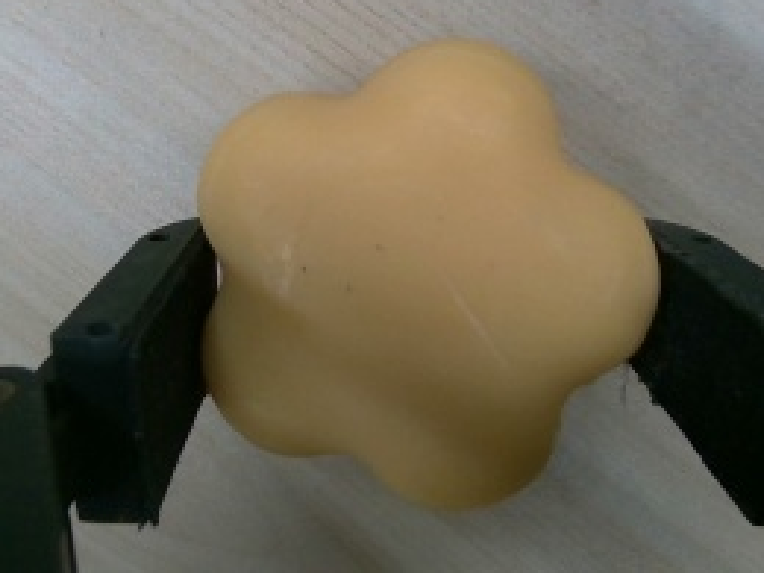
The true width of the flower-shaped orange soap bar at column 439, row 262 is 5.1 cm.
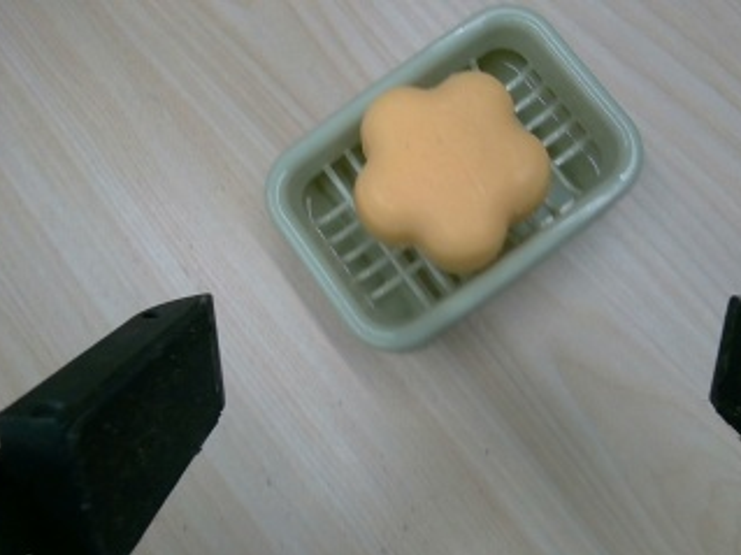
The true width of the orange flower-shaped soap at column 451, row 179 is 6.0 cm.
